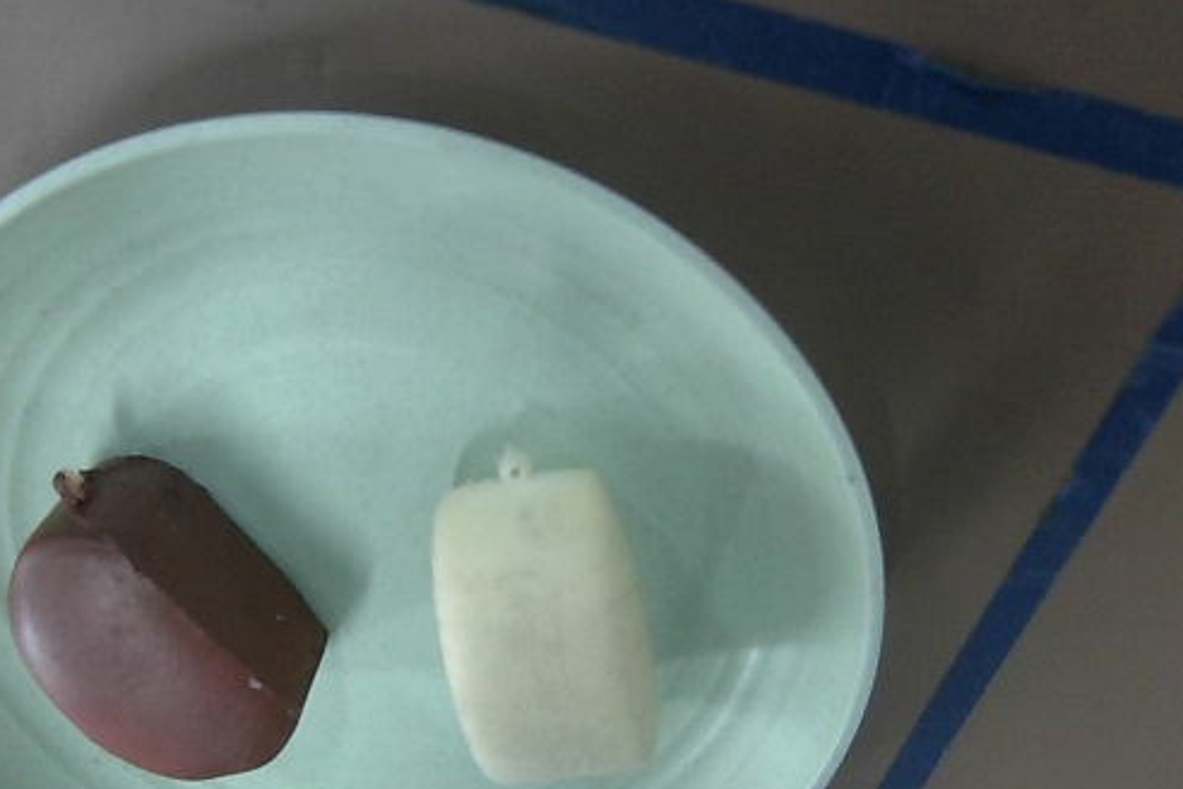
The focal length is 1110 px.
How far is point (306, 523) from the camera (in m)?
0.23
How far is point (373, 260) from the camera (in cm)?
19.7
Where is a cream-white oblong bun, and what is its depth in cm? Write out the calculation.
Location: (542, 609)
Edges: (518, 454), (564, 778)
Span in pixels = √((564 − 518)² + (778 − 454)²) = 327 px
Real span ≈ 6.3 cm
Distance = focal length × real span ÷ span in pixels = 1110 × 6.3 ÷ 327 = 21.4 cm
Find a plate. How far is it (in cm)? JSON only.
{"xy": [311, 309], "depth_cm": 20.4}
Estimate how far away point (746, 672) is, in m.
0.23
